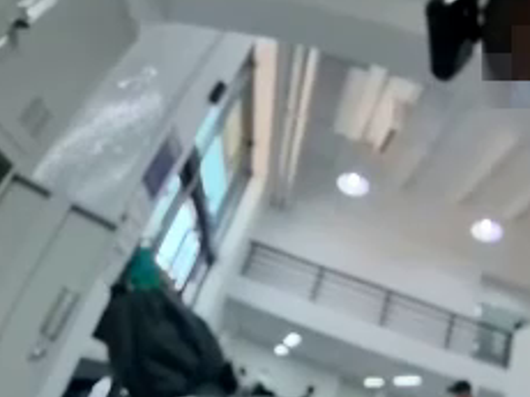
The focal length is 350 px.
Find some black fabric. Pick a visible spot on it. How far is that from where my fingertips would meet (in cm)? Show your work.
Where the fingertips would meet: pixel (241, 387), depth ≈ 11.0 cm
Black fabric: pixel (164, 354), depth ≈ 23.7 cm
Ahead = object depth - fingertip depth = 23.7 - 11.0 = 12.7 cm
Right of the fingertips ≈ -4.6 cm
Down from the fingertips ≈ 3.7 cm
Distance = √(ahead² + right² + down²) = √(12.7² + (-4.6)² + 3.7²) = 14.0 cm
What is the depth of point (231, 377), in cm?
24.5
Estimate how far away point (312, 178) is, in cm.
623.8
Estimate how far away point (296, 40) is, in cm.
150.5
